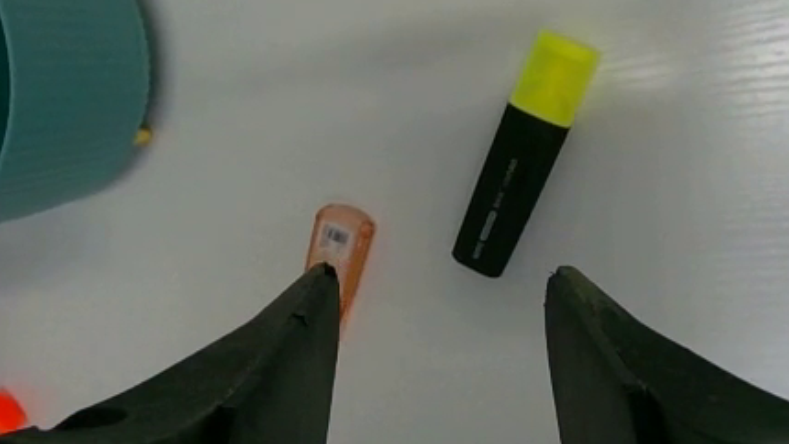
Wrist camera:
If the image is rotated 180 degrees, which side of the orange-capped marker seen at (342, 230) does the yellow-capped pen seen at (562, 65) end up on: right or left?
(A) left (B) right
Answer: A
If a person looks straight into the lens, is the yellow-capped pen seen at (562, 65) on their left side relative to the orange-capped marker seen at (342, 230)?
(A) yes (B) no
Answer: A
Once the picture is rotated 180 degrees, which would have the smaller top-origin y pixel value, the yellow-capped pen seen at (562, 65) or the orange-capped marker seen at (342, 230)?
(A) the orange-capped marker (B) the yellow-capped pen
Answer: A
